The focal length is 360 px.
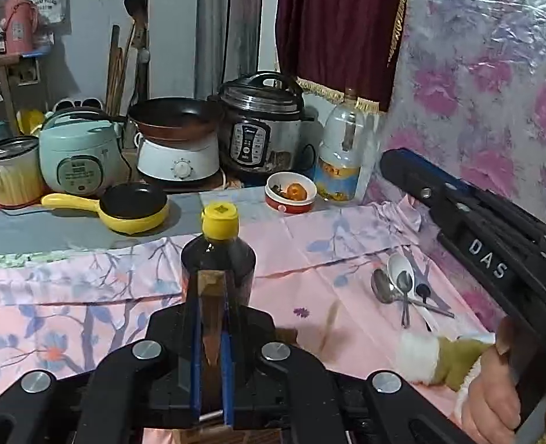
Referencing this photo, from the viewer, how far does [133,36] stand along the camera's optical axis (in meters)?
1.918

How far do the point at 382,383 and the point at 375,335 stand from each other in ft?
1.709

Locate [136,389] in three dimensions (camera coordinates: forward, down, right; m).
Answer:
(0.066, 0.036, -0.027)

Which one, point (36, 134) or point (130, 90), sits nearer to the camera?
point (36, 134)

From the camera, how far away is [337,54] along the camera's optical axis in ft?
2.858

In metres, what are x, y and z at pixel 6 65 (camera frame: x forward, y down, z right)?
(1.398, -0.838, -1.419)

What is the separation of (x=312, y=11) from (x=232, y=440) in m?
1.041

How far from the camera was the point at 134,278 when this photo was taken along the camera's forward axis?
22.58 inches

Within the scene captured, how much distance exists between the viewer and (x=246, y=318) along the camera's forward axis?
0.098m

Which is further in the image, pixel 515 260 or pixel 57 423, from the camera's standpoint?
pixel 515 260

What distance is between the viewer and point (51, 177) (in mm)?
736

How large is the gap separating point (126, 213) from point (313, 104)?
2.072ft

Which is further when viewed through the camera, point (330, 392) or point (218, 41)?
point (218, 41)

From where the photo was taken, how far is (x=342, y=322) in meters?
0.568

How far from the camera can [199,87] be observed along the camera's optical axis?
2.205 m

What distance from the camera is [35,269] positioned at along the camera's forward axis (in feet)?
1.752

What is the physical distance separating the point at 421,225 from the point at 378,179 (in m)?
0.166

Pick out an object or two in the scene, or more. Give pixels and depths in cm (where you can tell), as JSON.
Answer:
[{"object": "dark sauce bottle", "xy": [219, 255], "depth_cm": 33.3}, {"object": "wooden chopstick", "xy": [210, 289]}]
